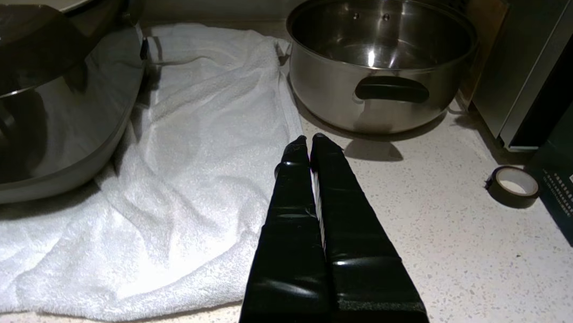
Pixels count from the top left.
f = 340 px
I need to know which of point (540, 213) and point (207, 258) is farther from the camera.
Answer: Point (540, 213), I'd say.
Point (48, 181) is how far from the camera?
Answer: I'd say 12.8 inches.
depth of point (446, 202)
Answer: The camera is 15.6 inches from point (446, 202).
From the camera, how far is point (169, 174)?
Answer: Approximately 16.2 inches.
